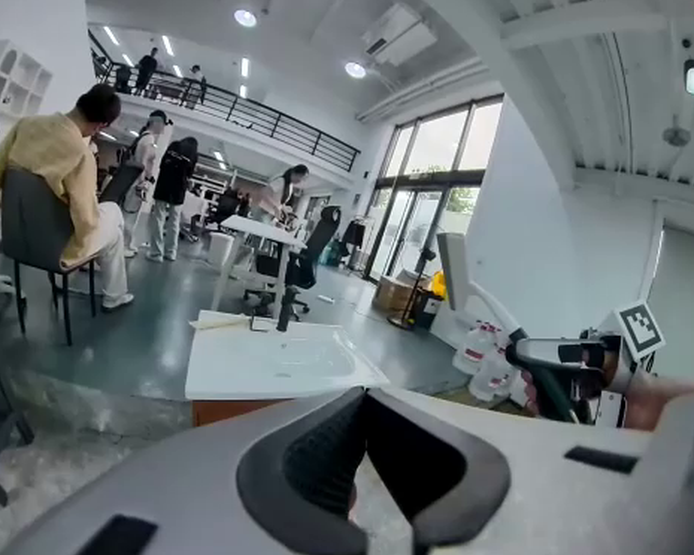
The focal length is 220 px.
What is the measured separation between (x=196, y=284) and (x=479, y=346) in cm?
290.3

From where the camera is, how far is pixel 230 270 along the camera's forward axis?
146.2cm

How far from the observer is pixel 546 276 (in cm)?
200.8

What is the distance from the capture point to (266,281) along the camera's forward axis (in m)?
1.604

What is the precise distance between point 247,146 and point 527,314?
6.633m

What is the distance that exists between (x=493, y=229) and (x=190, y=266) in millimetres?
3916

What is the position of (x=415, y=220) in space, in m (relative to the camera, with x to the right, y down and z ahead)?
(1.429, -1.209, 4.495)

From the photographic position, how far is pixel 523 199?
2.361 m

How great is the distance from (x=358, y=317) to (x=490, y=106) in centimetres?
463.2

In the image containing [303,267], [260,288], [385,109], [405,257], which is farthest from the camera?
[385,109]

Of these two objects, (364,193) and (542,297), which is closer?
(542,297)

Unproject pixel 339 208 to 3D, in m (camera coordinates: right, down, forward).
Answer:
(-0.072, -0.643, 2.029)

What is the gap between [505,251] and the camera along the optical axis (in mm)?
2493

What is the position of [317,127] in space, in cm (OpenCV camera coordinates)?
(-88.4, -425.7, 569.0)

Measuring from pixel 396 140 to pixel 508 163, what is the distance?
378.5 centimetres

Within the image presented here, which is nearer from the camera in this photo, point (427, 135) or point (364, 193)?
point (427, 135)

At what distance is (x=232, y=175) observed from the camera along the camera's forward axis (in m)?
5.404

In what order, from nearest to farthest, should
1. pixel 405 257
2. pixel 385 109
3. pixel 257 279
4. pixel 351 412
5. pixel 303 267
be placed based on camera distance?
pixel 351 412, pixel 257 279, pixel 303 267, pixel 405 257, pixel 385 109

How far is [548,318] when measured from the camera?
1.905 m

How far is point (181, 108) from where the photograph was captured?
3958mm

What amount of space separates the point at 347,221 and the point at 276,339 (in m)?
5.650

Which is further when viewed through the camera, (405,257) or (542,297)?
(405,257)

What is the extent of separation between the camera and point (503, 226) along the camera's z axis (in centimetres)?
256.5
